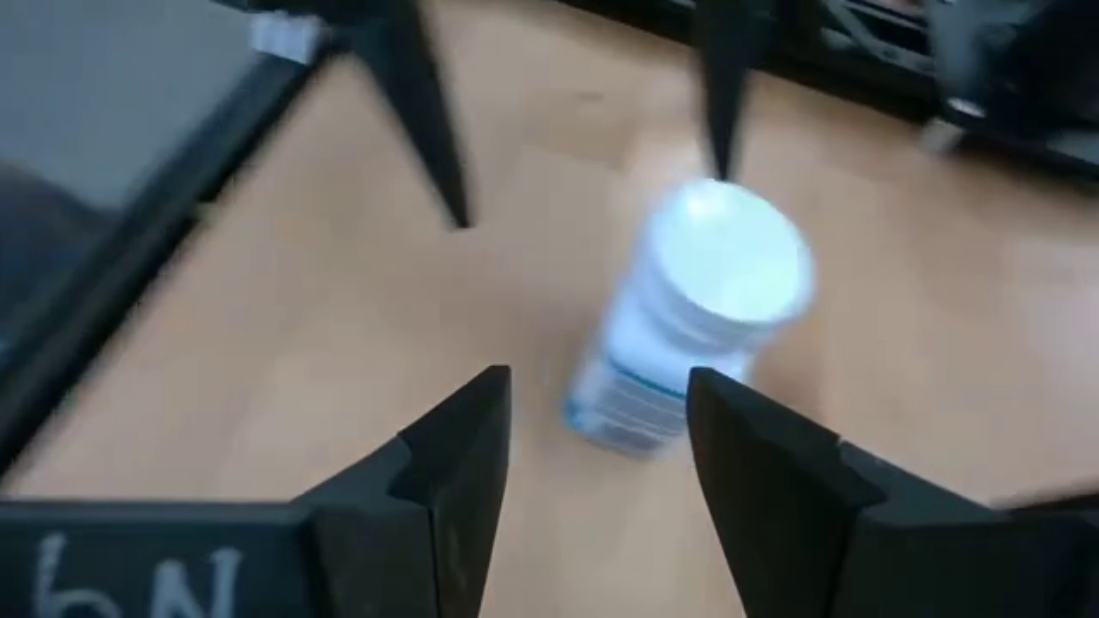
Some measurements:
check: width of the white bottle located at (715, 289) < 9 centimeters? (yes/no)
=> Yes
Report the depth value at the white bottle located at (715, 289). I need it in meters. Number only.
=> 0.125
